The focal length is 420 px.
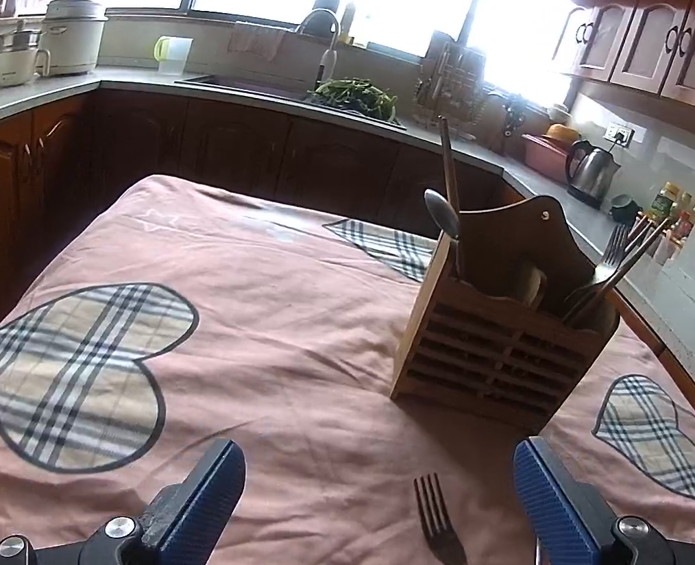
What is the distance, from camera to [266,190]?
1390 millimetres

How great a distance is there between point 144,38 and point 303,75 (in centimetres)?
79.8

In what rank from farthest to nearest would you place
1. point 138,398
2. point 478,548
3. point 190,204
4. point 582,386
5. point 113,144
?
point 113,144 > point 190,204 > point 582,386 > point 138,398 > point 478,548

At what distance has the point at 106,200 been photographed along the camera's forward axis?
4.458 feet

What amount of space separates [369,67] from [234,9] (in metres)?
0.757

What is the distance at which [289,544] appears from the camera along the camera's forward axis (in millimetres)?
201

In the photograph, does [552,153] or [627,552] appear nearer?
[627,552]

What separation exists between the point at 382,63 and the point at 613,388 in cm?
164.8

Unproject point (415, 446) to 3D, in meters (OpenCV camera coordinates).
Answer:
(0.049, 0.120, 0.292)

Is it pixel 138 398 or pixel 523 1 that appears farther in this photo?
pixel 523 1

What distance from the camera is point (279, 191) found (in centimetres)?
139.0

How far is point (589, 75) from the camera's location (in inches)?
51.80

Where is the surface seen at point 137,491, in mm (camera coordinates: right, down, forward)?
(-122, 114, 198)

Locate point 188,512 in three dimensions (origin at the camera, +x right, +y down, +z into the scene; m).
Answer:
(-0.036, 0.049, 0.078)

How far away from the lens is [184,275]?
15.60 inches

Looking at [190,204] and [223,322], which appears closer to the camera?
[223,322]

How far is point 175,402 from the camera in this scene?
0.264m

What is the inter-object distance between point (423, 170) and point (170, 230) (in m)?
1.044

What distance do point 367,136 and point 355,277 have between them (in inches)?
37.05

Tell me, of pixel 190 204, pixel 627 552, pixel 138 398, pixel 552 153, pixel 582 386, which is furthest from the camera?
pixel 552 153

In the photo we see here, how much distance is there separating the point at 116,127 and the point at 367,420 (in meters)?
1.398

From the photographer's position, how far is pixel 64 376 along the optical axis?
24.8cm

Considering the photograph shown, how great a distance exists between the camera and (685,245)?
850 mm
